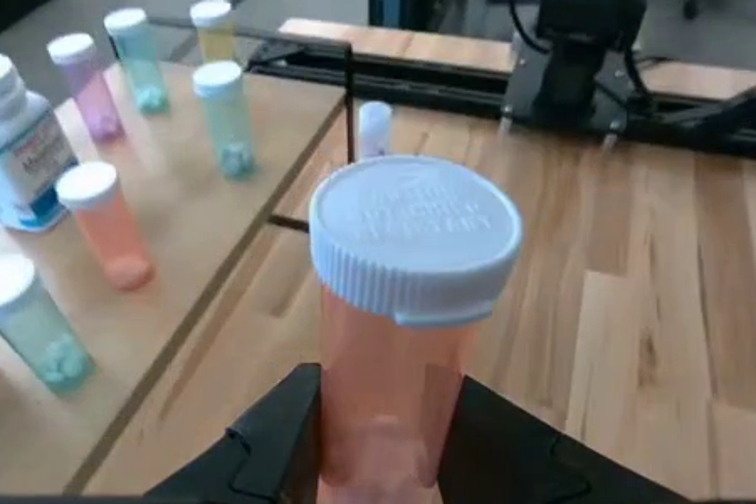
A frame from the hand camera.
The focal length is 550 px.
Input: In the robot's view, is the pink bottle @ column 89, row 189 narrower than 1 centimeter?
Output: no
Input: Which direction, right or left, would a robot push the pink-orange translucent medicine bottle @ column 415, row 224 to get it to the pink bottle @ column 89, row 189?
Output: left
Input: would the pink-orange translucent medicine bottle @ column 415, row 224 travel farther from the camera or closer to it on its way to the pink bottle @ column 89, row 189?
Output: farther
